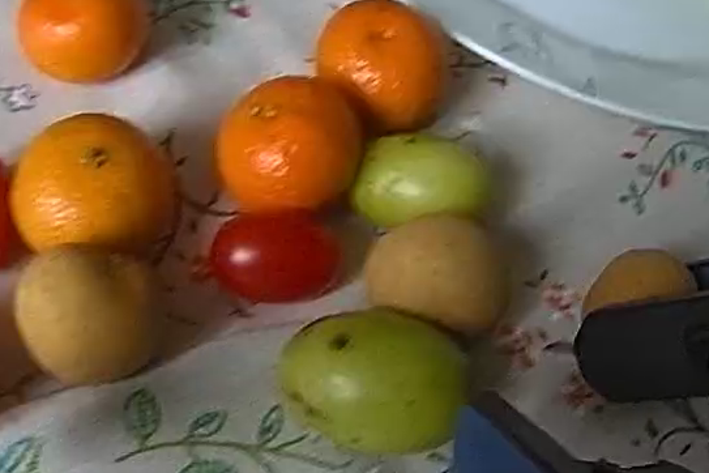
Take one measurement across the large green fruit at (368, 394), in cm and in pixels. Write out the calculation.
Real span ≈ 2.7 cm
Edge pixels: (352, 450), (393, 310)
Span in pixels = √((393 − 352)² + (450 − 310)²) = 146 px
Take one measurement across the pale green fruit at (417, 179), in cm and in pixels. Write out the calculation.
Real span ≈ 3.1 cm
Edge pixels: (354, 187), (490, 171)
Span in pixels = √((490 − 354)² + (187 − 171)²) = 137 px
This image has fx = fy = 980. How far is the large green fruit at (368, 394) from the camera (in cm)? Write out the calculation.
Depth = focal length × real span ÷ span in pixels = 980 × 2.7 ÷ 146 = 18.1 cm
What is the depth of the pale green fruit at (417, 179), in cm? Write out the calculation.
Depth = focal length × real span ÷ span in pixels = 980 × 3.1 ÷ 137 = 22.2 cm
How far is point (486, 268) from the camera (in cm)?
19.0
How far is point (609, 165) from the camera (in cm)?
23.7
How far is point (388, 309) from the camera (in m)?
0.191
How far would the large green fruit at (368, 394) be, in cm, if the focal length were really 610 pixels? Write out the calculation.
Depth = focal length × real span ÷ span in pixels = 610 × 2.7 ÷ 146 = 11.3 cm
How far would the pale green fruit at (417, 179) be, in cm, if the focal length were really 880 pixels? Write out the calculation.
Depth = focal length × real span ÷ span in pixels = 880 × 3.1 ÷ 137 = 19.9 cm
